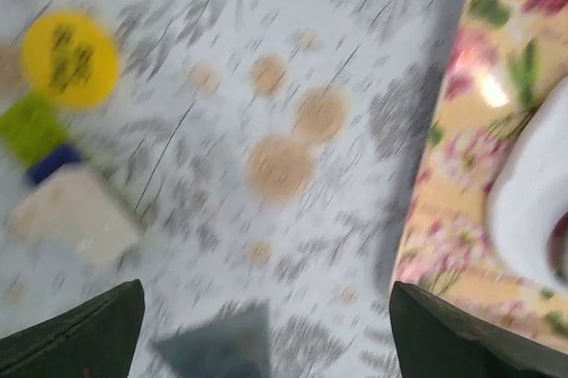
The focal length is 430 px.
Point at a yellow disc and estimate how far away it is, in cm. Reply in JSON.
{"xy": [69, 51], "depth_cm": 23.1}
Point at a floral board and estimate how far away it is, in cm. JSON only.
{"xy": [532, 36], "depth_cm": 25.6}
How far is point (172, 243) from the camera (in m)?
0.266
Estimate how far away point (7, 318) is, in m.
0.265
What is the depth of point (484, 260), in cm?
28.7
